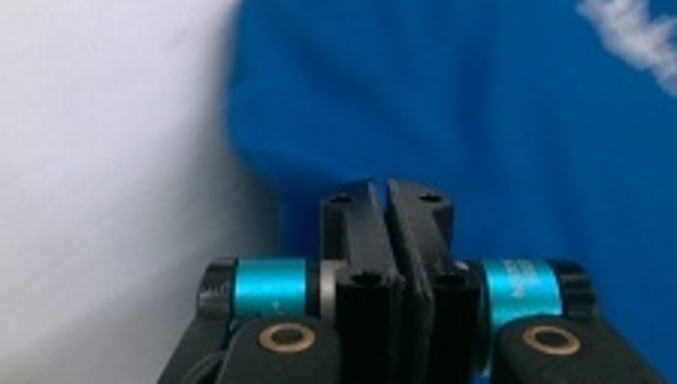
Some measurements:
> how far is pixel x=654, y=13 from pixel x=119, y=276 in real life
Roughly 34 cm
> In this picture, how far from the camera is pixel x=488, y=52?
Roughly 26 cm
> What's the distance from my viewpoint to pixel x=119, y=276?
Roughly 14 cm
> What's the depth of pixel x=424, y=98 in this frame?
Roughly 23 cm
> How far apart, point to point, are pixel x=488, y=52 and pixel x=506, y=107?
Roughly 3 cm
